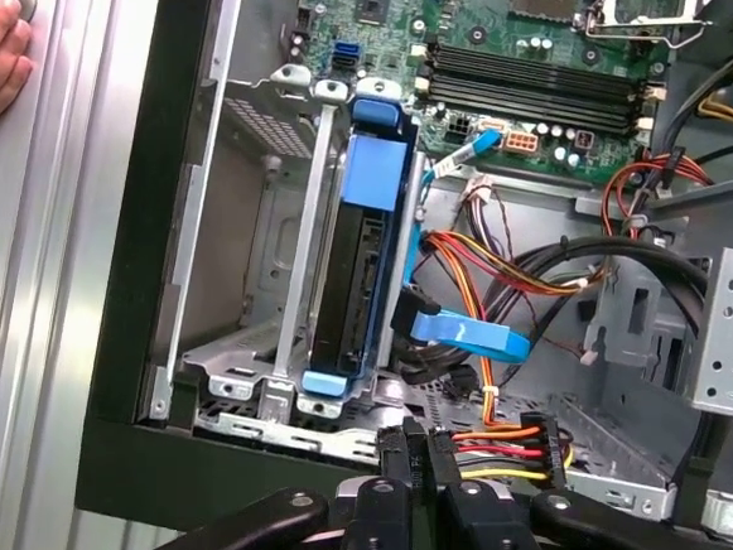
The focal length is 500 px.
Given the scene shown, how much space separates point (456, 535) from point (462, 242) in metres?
0.203

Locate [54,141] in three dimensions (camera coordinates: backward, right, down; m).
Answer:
(-0.359, -0.223, -0.096)

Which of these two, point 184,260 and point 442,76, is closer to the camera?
point 184,260

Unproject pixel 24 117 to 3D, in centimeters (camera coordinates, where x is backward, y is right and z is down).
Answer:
(-35.9, -24.5, -11.3)

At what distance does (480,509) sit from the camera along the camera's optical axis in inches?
3.99

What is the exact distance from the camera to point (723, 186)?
0.744ft

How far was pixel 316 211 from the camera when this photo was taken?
19.5cm

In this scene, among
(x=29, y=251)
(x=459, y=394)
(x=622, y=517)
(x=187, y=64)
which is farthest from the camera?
(x=29, y=251)

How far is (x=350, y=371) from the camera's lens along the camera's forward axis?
0.195 meters

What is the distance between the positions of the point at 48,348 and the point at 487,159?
1.103 ft

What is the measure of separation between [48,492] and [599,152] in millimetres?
450

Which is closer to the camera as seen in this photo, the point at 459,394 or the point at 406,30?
the point at 459,394

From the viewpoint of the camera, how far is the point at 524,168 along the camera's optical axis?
32.7cm

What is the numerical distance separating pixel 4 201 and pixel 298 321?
29.4 centimetres

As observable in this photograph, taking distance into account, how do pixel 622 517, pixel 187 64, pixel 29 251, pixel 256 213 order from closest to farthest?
pixel 622 517 < pixel 187 64 < pixel 256 213 < pixel 29 251

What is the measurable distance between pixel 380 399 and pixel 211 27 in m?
0.174

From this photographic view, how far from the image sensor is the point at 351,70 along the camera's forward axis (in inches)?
12.73

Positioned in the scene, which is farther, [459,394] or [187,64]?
[459,394]

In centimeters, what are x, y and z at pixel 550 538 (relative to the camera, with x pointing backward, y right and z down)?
(-10.2, 3.8, 5.5)

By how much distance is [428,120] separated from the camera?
32.3 cm

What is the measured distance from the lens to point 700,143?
12.73 inches

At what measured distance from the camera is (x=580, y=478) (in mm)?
176
